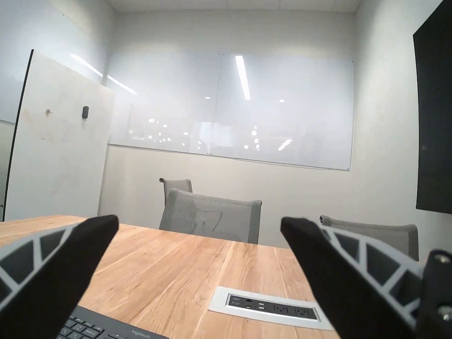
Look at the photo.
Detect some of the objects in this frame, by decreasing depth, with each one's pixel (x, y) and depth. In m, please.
wall-mounted whiteboard: [291, 110]; 2.803 m
white mobile whiteboard: [61, 134]; 2.339 m
gray mesh chair: [185, 185]; 2.220 m
gray mesh chair: [184, 212]; 1.221 m
gray mesh chair: [404, 238]; 1.011 m

